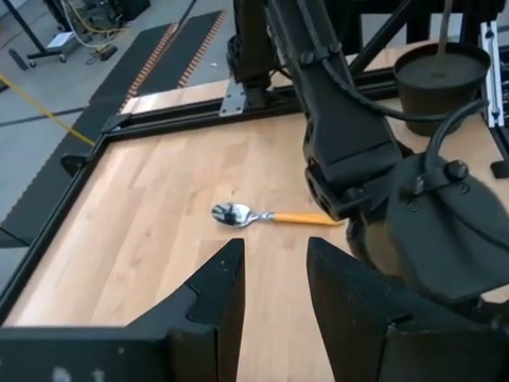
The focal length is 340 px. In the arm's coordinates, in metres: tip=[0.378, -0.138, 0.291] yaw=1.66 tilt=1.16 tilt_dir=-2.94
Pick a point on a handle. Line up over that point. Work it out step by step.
Handle: at (312, 218)
Where the gripper would land: below the image
Error right in the image ~ 0.013 m
Error up in the image ~ 0.254 m
Image right, in the arm's axes = (cos(yaw), sin(yaw)) = (cos(1.66), sin(1.66)) = (-0.089, 0.996)
Image up, in the arm's axes = (-sin(yaw), cos(yaw)) = (-0.996, -0.089)
Move = error right * image right + error up * image up = 0.013 * (-0.089, 0.996) + 0.254 * (-0.996, -0.089) = (-0.254, -0.010) m
Target = tip + move = (0.378, -0.138) + (-0.254, -0.010) = (0.124, -0.148) m
Length of the move = sqrt((-0.254)**2 + (-0.010)**2) = 0.254 m
Lined up before moving (within 0.02 m)? 0.254 >= 0.02, so no
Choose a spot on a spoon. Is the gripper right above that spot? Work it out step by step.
Spoon: at (232, 213)
Where the gripper would land: below the image
Error right in the image ~ -0.102 m
Error up in the image ~ 0.284 m
Image right, in the arm's axes = (cos(yaw), sin(yaw)) = (cos(1.66), sin(1.66)) = (-0.089, 0.996)
Image up, in the arm's axes = (-sin(yaw), cos(yaw)) = (-0.996, -0.089)
Move = error right * image right + error up * image up = -0.102 * (-0.089, 0.996) + 0.284 * (-0.996, -0.089) = (-0.274, -0.127) m
Target = tip + move = (0.378, -0.138) + (-0.274, -0.127) = (0.104, -0.265) m
Length of the move = sqrt((-0.274)**2 + (-0.127)**2) = 0.302 m
Lined up (within 0.02 m)? 0.302 >= 0.02, so no
